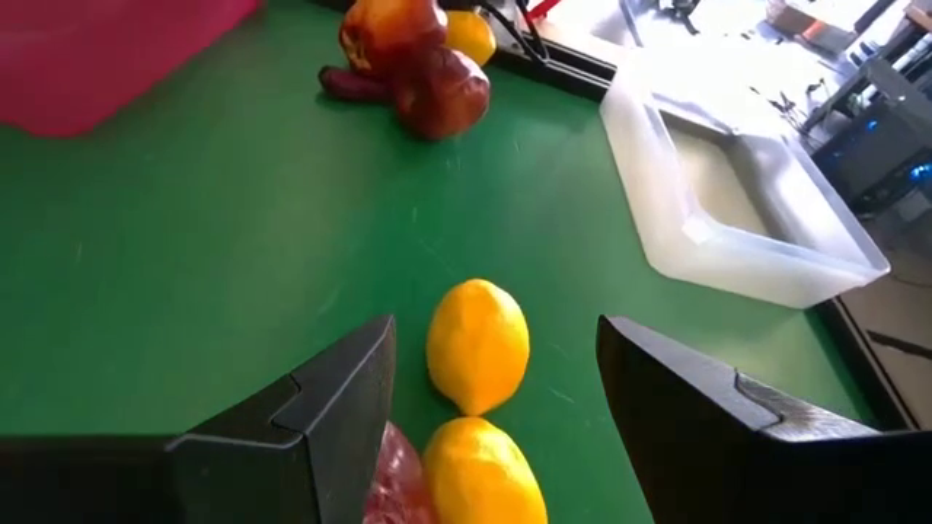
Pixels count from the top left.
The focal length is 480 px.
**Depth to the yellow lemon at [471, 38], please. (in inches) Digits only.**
16.4

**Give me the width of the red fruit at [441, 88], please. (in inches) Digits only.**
2.8

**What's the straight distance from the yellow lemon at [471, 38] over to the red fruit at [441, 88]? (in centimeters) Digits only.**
10.7

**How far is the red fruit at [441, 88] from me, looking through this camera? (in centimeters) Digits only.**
34.0

